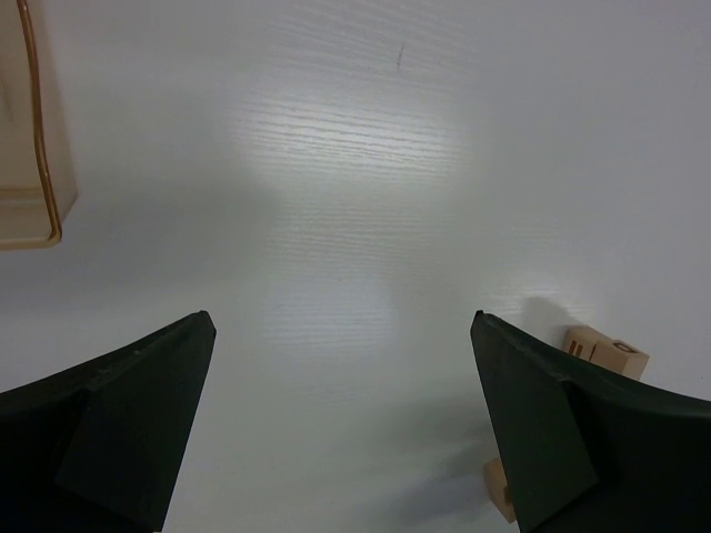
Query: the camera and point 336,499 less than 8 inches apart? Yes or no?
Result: no
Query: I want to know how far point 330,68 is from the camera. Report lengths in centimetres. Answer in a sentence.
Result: The range from the camera to point 330,68 is 24.0 centimetres.
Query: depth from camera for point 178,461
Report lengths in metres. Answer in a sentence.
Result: Seen from the camera, point 178,461 lies at a depth of 0.120 metres.
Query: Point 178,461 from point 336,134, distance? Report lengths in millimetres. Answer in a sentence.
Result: The vector from point 178,461 to point 336,134 has a length of 191 millimetres.
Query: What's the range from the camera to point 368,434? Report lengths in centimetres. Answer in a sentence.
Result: In this image, the depth of point 368,434 is roughly 34.8 centimetres.
